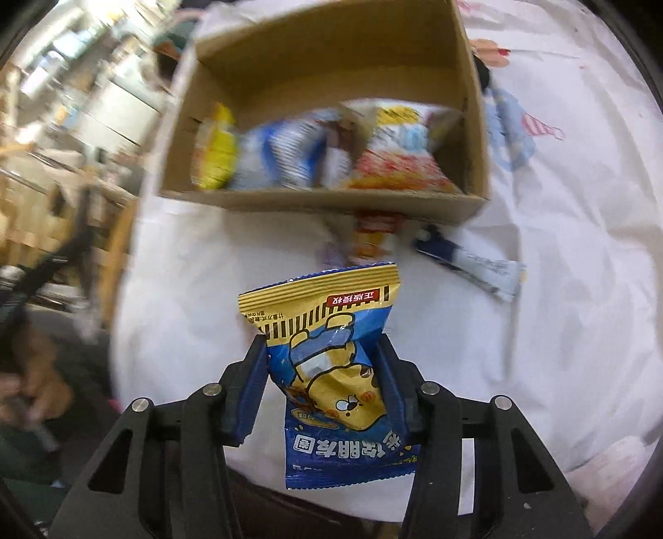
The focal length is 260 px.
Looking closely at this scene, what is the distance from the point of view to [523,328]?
0.495ft

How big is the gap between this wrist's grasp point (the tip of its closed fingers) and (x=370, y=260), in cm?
10.8

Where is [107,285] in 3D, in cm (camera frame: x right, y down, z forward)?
(-130.2, 5.7, 115.2)

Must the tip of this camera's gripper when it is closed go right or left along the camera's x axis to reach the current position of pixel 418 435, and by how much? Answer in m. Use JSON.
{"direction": "right", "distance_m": 0.028}

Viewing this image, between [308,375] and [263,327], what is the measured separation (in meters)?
0.030

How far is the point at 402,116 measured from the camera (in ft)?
0.505

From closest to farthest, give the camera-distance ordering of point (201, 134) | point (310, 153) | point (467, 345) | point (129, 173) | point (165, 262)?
point (467, 345)
point (310, 153)
point (201, 134)
point (165, 262)
point (129, 173)

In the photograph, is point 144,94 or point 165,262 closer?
point 165,262

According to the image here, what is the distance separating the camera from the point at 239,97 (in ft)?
0.916

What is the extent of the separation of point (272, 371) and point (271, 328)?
20mm

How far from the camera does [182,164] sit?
0.791ft

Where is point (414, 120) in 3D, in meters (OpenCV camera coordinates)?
(0.068, -0.113, 0.152)

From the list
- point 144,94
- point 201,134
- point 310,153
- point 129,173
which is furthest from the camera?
point 144,94

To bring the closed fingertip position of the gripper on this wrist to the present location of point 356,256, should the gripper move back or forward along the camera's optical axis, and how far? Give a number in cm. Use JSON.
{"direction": "forward", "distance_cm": 9.3}

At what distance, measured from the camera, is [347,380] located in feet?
0.332

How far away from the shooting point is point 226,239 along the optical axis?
29.7cm

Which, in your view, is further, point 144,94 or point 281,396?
point 144,94

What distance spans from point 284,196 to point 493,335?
199mm

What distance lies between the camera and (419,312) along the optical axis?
0.194 meters

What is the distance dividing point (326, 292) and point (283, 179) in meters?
0.153

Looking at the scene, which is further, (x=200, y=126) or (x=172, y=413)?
(x=200, y=126)

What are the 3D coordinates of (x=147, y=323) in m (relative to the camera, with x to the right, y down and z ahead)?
(-0.274, 0.074, 0.330)

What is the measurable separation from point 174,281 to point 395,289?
32.2 cm

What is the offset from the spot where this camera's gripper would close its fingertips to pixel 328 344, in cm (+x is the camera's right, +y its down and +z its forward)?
(0.2, -0.7, -2.3)

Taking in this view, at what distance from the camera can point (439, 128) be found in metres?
0.159

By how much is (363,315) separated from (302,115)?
0.261 meters

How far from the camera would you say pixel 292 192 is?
180 mm
